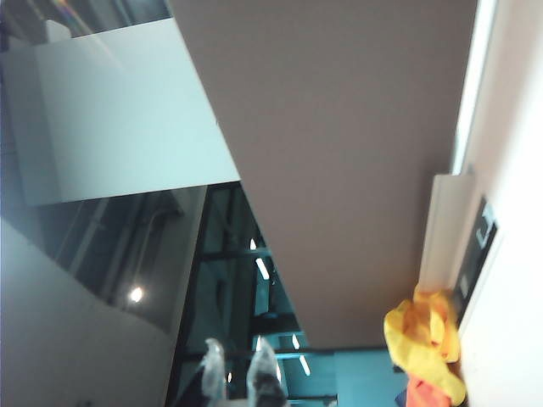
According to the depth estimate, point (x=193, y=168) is 221 cm from the camera.
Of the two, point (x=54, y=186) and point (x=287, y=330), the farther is point (x=287, y=330).
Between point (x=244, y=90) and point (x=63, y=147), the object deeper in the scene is point (x=63, y=147).
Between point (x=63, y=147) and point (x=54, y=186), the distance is 32 cm.
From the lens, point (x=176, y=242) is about 371 cm away.
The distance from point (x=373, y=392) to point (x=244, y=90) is 289 cm.
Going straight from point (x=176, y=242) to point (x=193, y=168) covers 169 cm.
